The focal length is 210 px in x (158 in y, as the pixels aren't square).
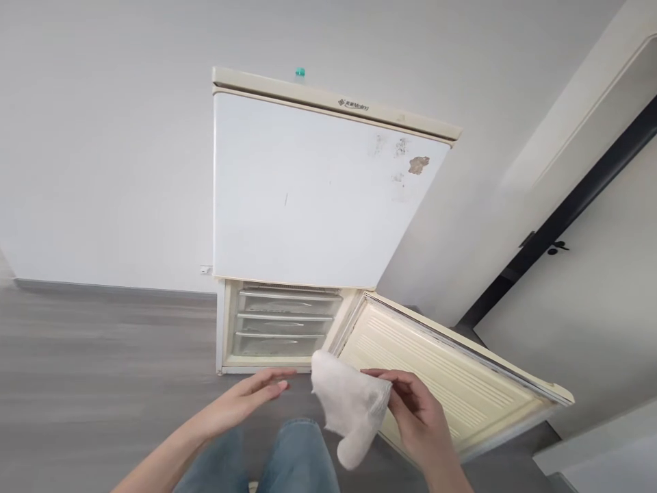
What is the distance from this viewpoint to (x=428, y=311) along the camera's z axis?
5.399 ft

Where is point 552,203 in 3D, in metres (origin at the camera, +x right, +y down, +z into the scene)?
(1.238, -0.318, 1.220)

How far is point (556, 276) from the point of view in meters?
1.314

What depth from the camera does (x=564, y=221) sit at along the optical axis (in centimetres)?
131.1

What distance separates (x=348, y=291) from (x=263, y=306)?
342mm

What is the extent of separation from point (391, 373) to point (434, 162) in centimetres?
55.1

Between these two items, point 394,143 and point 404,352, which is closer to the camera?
point 394,143

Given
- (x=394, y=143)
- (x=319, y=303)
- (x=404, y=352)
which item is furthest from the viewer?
(x=319, y=303)

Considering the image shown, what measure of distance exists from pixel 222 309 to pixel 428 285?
131.9 centimetres

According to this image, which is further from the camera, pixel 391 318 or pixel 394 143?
pixel 391 318

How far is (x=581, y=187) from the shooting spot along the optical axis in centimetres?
117.7

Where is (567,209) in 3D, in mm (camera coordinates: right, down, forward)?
(1353, -277, 1256)

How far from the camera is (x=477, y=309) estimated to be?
1.683 meters

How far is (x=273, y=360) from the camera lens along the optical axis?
99.9 cm

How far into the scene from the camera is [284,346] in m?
0.977

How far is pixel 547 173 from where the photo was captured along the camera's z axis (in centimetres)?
112.0

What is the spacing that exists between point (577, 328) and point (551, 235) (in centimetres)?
69.5

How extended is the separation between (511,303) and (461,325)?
472 millimetres

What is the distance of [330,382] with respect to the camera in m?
0.296

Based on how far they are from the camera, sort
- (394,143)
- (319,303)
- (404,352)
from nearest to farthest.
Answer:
1. (394,143)
2. (404,352)
3. (319,303)

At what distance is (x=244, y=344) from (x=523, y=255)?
179.9 centimetres

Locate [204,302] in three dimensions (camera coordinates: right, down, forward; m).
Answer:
(-0.773, 0.461, 1.287)

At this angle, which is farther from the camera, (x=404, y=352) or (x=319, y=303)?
(x=319, y=303)
